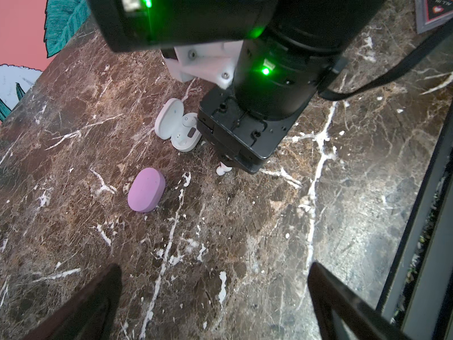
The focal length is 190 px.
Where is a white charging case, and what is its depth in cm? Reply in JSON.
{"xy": [175, 125], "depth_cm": 29.3}
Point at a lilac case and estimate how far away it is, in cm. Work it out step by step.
Location: (147, 189)
Edge pixels: (132, 183), (160, 197)
Size in the image = √((160 − 132)² + (197 − 183)²) = 31 px
True size ≈ 4.4 cm
Distance = focal length × true size ÷ size in the image = 190 × 4.4 ÷ 31 = 27.0 cm
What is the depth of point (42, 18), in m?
0.440
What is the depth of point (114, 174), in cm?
31.4
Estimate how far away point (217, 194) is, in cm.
26.4
